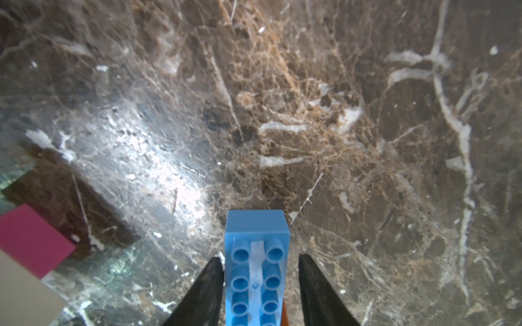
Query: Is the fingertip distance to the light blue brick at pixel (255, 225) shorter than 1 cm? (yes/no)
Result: No
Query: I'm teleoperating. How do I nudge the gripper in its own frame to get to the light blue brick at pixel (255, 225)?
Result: Left 0.3 cm; up 2.1 cm; forward 0.6 cm
